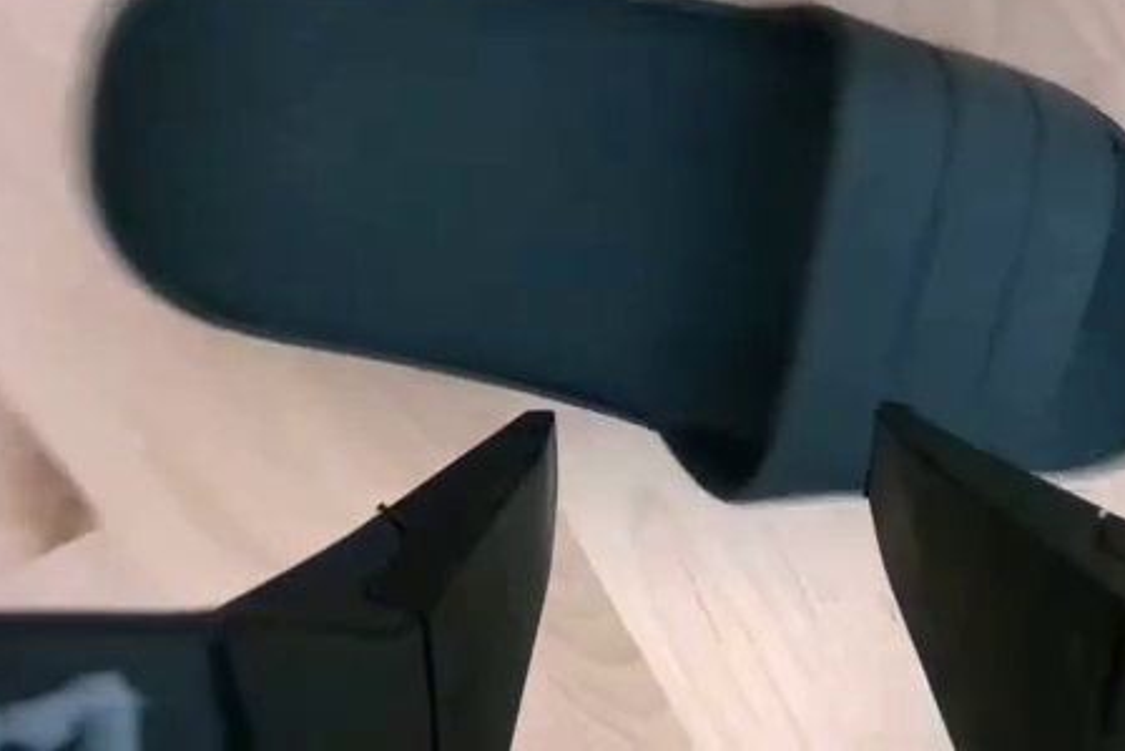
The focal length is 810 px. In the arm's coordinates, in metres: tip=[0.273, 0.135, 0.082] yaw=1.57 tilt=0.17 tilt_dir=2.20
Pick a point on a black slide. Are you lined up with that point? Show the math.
Black slide: at (719, 219)
Going straight down, the gripper lands at: (629, 296)
Offset right in the image ~ 0.021 m
Offset up in the image ~ 0.018 m
Image right, in the arm's axes = (cos(yaw), sin(yaw)) = (cos(1.57), sin(1.57)) = (0.001, 1.000)
Image up, in the arm's axes = (-sin(yaw), cos(yaw)) = (-1.000, 0.001)
Move = offset right * image right + offset up * image up = 0.021 * (0.001, 1.000) + 0.018 * (-1.000, 0.001) = (-0.018, 0.021) m
Target = tip + move = (0.273, 0.135) + (-0.018, 0.021) = (0.255, 0.156) m
Distance to move = sqrt((-0.018)**2 + 0.021**2) = 0.028 m
Lined up (within 0.02 m)? 0.028 >= 0.02, so no
